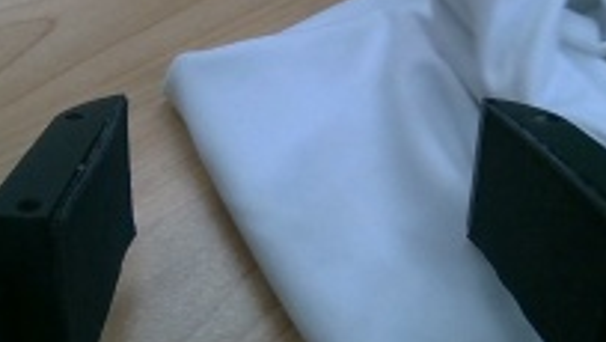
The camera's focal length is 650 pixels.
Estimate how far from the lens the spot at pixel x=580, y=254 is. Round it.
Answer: 8 cm.
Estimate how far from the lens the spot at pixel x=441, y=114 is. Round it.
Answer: 12 cm.
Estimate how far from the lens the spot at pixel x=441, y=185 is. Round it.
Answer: 11 cm.
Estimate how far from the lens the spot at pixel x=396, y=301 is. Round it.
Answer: 10 cm.
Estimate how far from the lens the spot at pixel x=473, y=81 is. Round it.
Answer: 12 cm.
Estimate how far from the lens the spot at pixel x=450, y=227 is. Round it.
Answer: 11 cm.
